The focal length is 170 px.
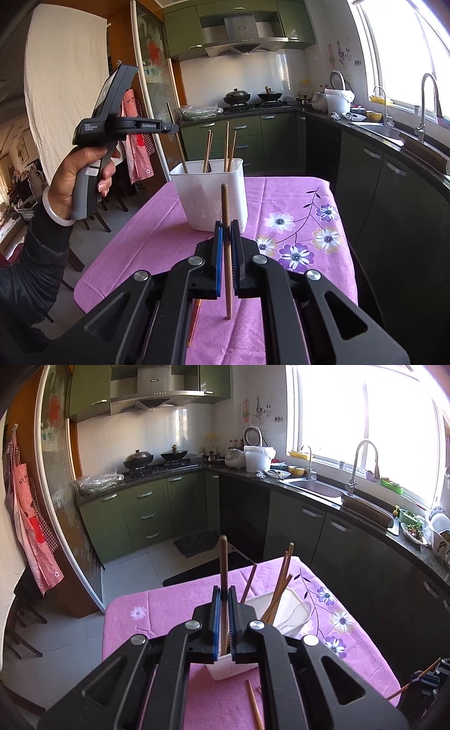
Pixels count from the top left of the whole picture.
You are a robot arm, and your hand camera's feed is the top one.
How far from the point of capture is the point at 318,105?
4.171 ft

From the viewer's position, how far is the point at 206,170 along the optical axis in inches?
13.81

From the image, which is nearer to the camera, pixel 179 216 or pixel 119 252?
pixel 119 252

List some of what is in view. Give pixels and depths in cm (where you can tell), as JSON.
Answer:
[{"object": "white bangle", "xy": [53, 216]}, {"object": "holder", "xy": [209, 193], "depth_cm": 33.2}, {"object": "table", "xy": [157, 241], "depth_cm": 39.5}]

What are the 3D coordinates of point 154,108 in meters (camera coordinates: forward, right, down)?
(1.286, -0.591, -0.652)

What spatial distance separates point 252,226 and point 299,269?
0.510 feet

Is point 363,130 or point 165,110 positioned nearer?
point 363,130

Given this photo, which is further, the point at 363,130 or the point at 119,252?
the point at 363,130

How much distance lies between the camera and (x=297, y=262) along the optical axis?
0.28m

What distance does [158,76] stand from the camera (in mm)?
1354

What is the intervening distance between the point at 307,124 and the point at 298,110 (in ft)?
0.78

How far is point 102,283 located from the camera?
11.06 inches

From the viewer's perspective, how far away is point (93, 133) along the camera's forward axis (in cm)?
15.1

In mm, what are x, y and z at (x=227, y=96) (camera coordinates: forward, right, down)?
(1791, 43, -1015)

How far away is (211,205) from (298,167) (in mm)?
1835

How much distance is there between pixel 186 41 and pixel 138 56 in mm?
841

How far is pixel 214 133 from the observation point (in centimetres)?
181.8

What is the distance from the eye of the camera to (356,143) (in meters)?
0.72
